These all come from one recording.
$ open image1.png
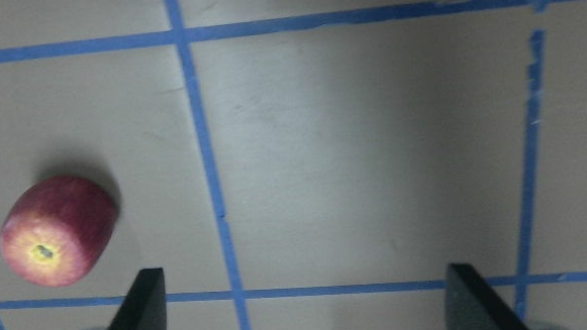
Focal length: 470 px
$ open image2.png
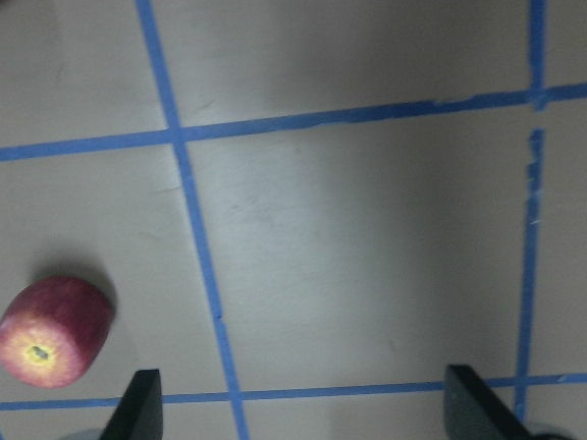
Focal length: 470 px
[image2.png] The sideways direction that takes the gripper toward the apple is left.
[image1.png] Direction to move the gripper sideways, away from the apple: right.
